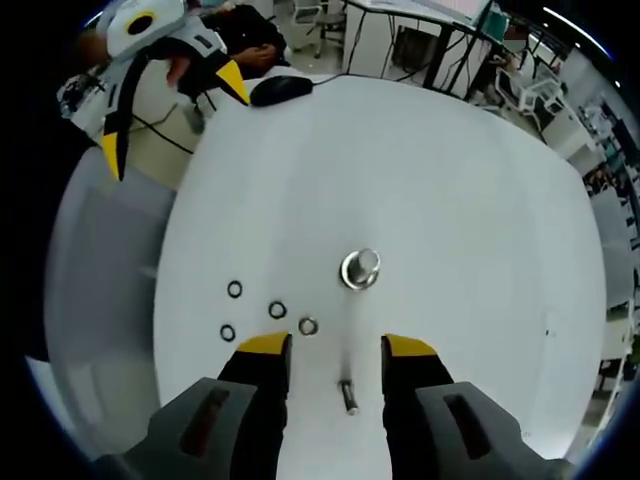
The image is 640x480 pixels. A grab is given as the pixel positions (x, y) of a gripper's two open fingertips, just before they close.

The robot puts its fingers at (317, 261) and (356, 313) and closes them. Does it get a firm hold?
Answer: No

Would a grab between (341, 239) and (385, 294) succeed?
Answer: Yes

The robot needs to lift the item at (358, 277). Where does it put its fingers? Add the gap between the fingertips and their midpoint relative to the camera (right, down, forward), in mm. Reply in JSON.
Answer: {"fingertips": [[344, 252], [379, 284]], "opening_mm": 40, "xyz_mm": [28, 20, 175]}

